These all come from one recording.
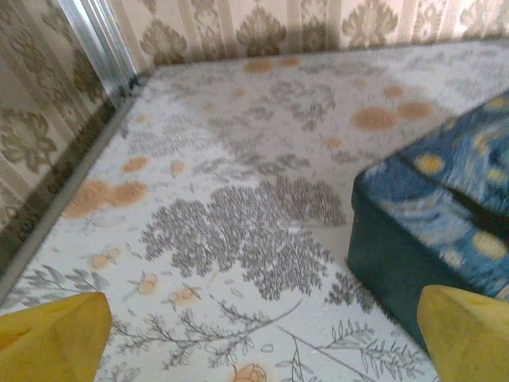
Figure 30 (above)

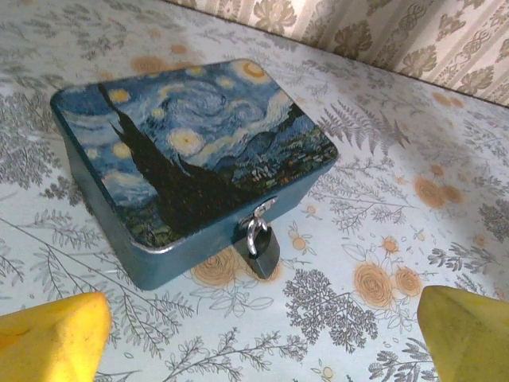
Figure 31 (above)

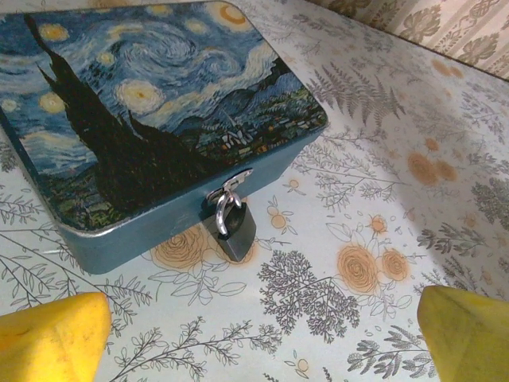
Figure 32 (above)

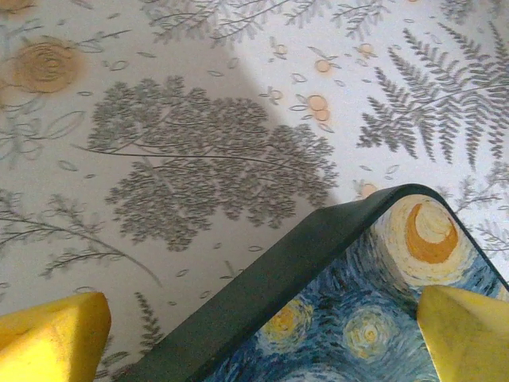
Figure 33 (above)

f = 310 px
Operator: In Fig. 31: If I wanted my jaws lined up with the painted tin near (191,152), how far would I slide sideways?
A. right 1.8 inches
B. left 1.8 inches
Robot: B
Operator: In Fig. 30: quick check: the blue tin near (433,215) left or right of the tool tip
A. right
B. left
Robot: A
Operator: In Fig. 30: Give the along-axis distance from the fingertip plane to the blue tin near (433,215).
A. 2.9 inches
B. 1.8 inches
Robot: B
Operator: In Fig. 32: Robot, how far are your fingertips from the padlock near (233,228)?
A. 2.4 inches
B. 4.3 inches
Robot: B
